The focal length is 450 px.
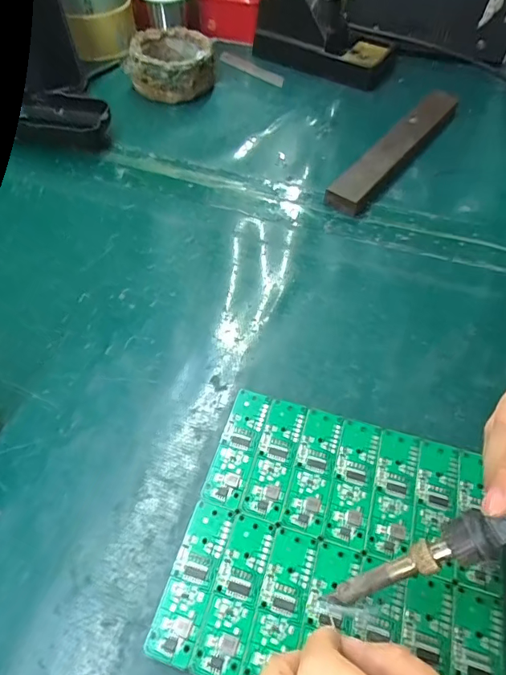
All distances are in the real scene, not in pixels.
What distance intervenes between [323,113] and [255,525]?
16.15 inches

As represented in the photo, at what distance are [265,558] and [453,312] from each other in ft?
0.695

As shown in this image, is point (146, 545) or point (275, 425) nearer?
point (146, 545)

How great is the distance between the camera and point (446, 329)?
12.41 inches

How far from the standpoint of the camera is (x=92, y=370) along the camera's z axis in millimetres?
292

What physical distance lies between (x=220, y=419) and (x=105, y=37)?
0.463 metres

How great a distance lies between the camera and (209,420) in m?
0.274

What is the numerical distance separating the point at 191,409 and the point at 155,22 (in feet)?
1.498

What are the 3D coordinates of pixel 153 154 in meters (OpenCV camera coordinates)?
(-0.093, -0.171, 0.425)

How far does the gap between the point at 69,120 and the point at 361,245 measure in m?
0.299

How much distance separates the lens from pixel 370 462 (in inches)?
9.80

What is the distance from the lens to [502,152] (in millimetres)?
439

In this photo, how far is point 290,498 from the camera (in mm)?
237

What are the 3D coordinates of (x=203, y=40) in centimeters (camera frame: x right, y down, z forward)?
(-5.1, -30.5, 46.6)

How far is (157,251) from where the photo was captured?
1.162 feet

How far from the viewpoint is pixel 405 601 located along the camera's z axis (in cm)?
21.1

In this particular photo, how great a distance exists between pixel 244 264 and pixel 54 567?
22.8 cm

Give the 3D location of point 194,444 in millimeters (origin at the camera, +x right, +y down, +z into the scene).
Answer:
(-34, 63, 265)

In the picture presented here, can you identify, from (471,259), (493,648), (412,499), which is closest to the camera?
(493,648)

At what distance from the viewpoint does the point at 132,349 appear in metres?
0.302

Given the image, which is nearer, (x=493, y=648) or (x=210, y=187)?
(x=493, y=648)

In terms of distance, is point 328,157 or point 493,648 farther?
point 328,157

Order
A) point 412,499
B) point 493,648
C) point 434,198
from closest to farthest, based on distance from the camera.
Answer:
point 493,648, point 412,499, point 434,198
